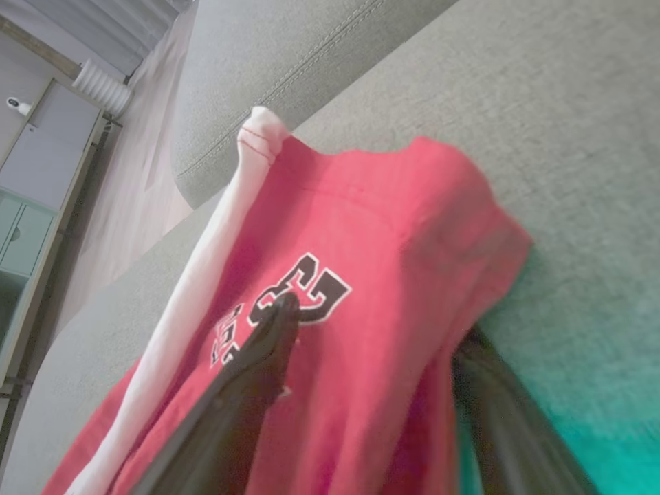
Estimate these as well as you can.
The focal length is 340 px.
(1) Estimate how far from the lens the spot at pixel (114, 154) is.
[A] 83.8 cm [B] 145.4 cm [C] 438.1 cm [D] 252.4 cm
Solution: [D]
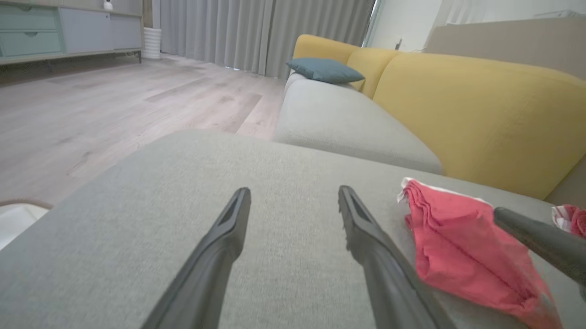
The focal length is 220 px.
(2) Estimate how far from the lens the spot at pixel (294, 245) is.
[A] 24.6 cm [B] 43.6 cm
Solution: [A]
